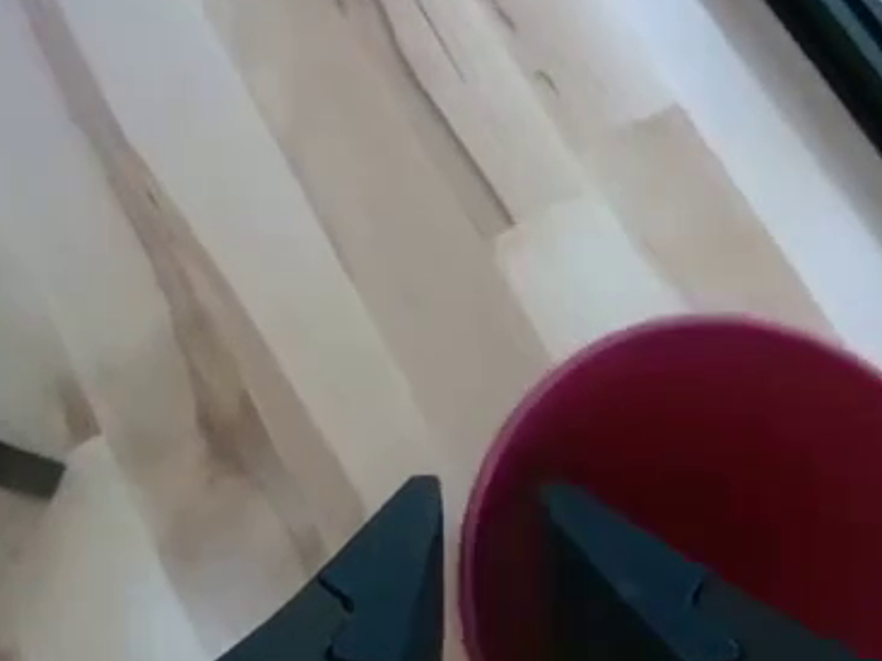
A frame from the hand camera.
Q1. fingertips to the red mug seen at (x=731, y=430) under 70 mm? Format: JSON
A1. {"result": true}

